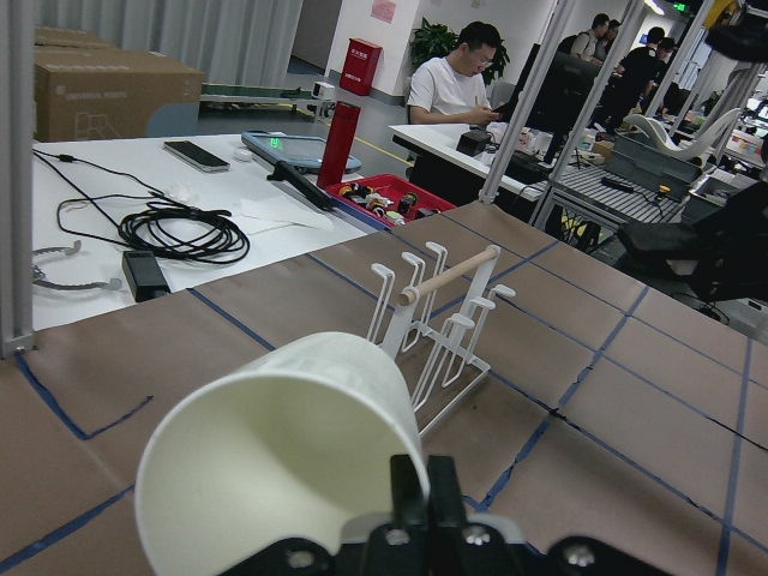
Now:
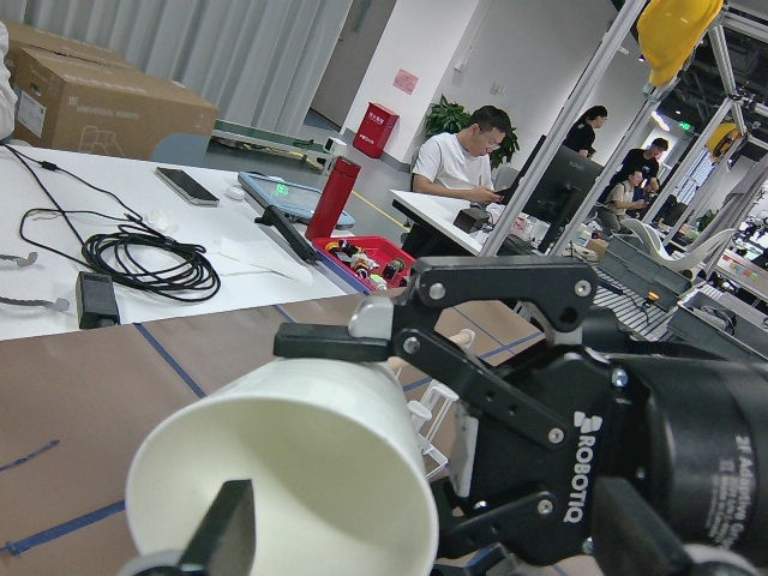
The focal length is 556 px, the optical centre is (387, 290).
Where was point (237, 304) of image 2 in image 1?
[269, 258]
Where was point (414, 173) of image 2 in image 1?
[410, 105]
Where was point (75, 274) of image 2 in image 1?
[118, 254]
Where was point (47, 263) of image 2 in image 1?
[91, 248]
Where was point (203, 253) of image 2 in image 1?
[229, 217]
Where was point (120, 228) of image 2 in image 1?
[149, 206]
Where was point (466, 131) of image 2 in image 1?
[455, 52]
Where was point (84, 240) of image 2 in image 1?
[118, 222]
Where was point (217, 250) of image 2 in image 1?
[239, 212]
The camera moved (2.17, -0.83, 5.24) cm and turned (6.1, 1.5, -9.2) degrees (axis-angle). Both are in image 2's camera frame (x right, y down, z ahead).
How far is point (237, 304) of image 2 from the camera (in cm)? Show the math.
Match in image 1: (269, 258)
Lens distortion: small
With the camera's turn undone = (269, 258) rotated by (-6.1, -1.5, 9.2) degrees = (256, 297)
Parallax in x = 256 − 237 = 19 px
Pixels from centre = 256 − 387 = -131 px
Depth = (focal length × move right − pixels from centre × move ahead) ÷ parallax = (556 × 2.17 − (-131) × 5.24) ÷ 19 = (1206.52 − (-686.44)) ÷ 19 = 1892.96 ÷ 19 = 99.6 cm
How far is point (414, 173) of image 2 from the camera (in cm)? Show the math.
Match in image 1: (410, 105)
Lens distortion: small
With the camera's turn undone = (410, 105) rotated by (-6.1, -1.5, 9.2) degrees = (419, 173)
Parallax in x = 419 − 414 = 5 px, too small to triangulate
Depth by eye ≈ 288.3 cm
